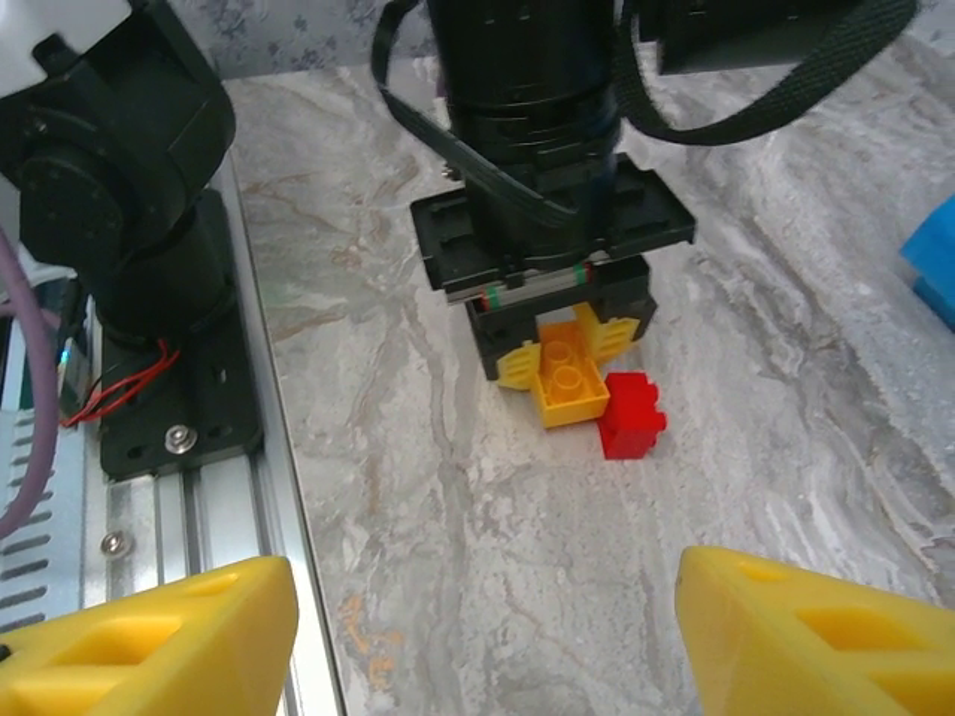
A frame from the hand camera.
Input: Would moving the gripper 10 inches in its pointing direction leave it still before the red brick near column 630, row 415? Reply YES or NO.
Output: NO
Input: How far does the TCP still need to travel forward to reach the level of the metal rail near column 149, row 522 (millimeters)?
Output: 131 millimeters
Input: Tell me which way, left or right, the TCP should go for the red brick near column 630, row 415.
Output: right
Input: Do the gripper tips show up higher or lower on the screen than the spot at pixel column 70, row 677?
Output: higher
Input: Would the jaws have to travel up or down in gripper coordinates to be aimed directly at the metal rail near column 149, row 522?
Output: down
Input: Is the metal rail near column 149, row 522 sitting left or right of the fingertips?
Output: left
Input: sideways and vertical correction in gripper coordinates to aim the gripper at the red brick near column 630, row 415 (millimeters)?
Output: right 69 millimeters, down 67 millimeters
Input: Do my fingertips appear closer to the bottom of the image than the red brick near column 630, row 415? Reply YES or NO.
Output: YES
